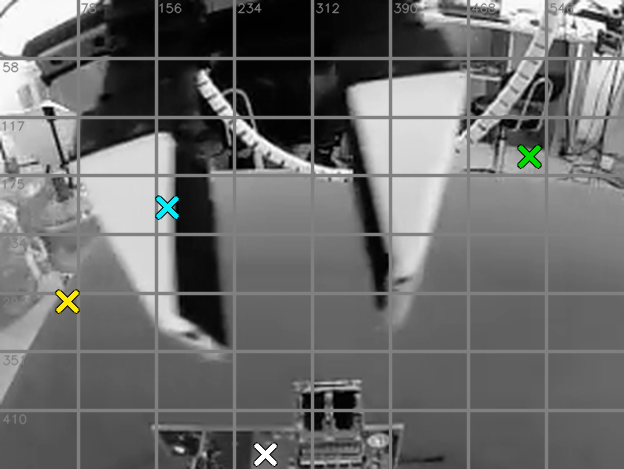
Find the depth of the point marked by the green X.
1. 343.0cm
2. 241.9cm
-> 2. 241.9cm
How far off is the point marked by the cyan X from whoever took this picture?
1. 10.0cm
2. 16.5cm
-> 1. 10.0cm
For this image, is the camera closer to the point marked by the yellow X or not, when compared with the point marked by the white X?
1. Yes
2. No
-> 2. No
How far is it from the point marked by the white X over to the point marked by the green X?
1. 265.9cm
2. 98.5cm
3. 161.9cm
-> 1. 265.9cm
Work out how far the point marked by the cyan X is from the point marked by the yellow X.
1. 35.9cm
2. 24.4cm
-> 1. 35.9cm
